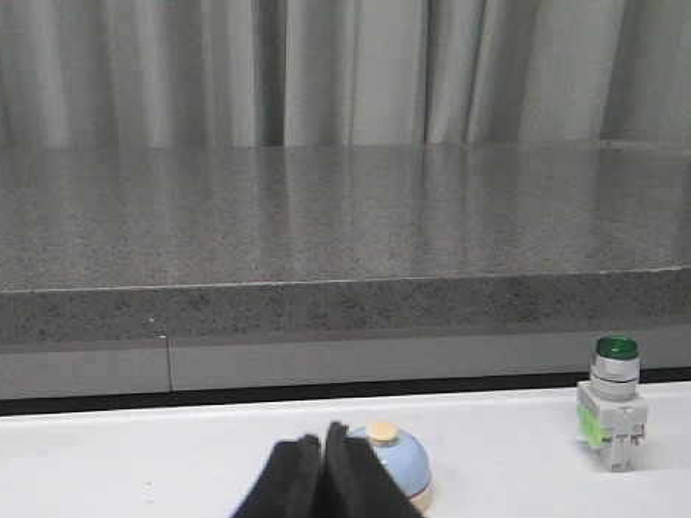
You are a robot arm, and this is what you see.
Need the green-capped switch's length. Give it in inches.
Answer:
3.4
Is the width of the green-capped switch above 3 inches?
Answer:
no
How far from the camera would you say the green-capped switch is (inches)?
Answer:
17.6
